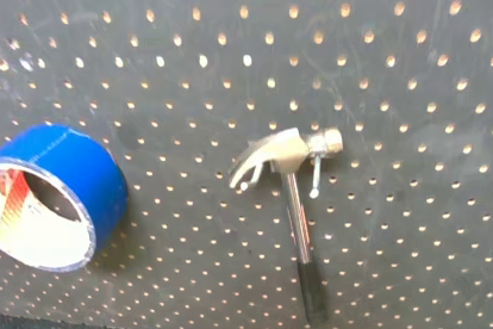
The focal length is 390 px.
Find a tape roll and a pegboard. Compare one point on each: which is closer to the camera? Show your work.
Tape roll: pixel (58, 227), depth ≈ 30.4 cm
Pegboard: pixel (473, 212), depth ≈ 25.5 cm
Comparison: 25.5 < 30.4
Answer: pegboard
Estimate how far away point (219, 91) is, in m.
0.23
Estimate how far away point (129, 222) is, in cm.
31.4
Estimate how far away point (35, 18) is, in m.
0.22
